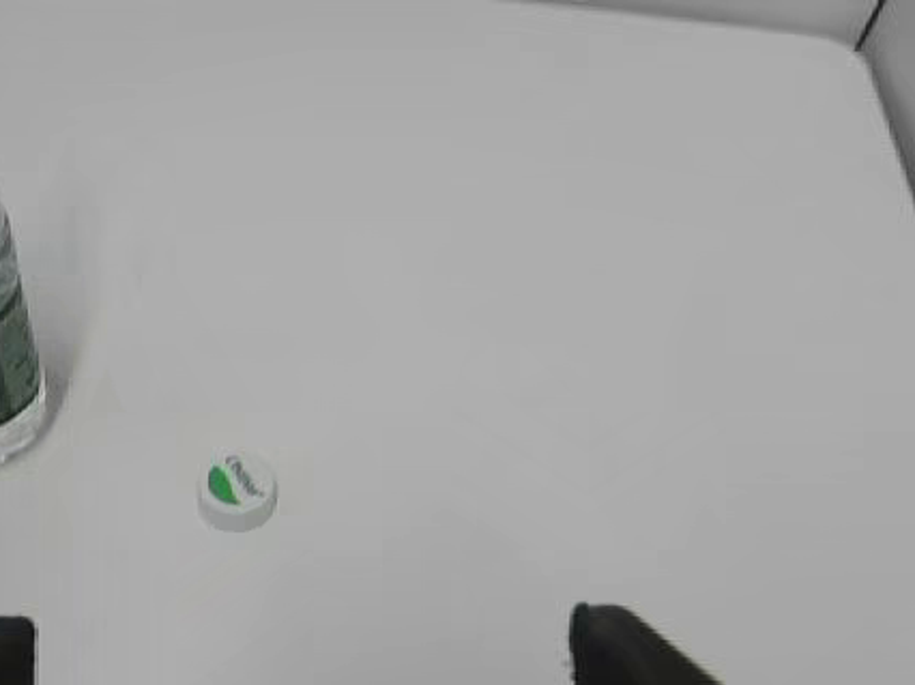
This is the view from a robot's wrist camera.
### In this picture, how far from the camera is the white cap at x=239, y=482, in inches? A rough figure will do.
That's 16 in.

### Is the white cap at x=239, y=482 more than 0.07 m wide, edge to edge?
no

